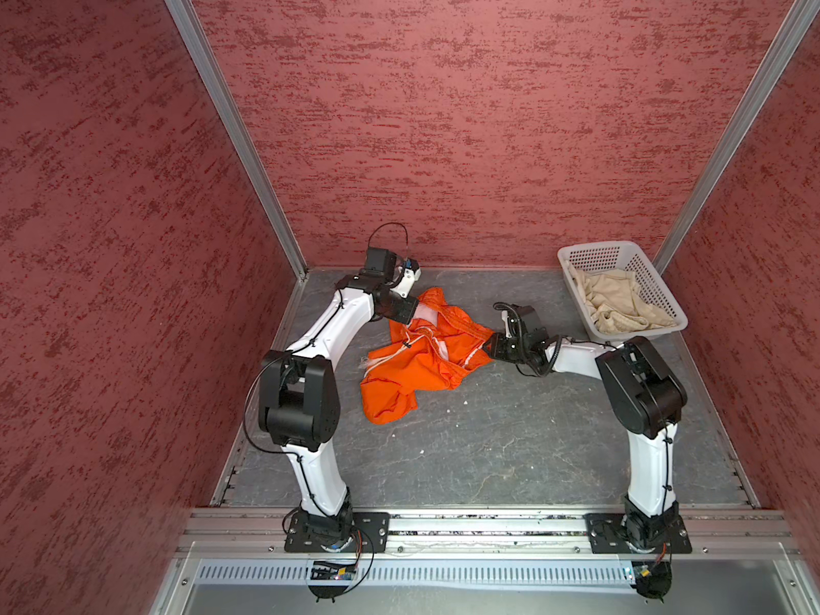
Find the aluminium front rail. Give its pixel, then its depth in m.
(411, 530), 0.766 m
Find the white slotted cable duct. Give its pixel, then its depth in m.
(209, 573), 0.711 m
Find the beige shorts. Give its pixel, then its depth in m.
(612, 299), 1.109 m
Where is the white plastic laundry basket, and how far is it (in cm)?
(618, 294), 111.2 cm
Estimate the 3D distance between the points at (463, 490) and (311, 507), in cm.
32.6
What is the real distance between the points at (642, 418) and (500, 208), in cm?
71.6
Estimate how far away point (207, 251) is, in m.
0.82
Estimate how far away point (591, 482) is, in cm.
82.6
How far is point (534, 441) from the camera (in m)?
0.89
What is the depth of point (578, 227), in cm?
114.0
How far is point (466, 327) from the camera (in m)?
1.02
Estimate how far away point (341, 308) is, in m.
0.61
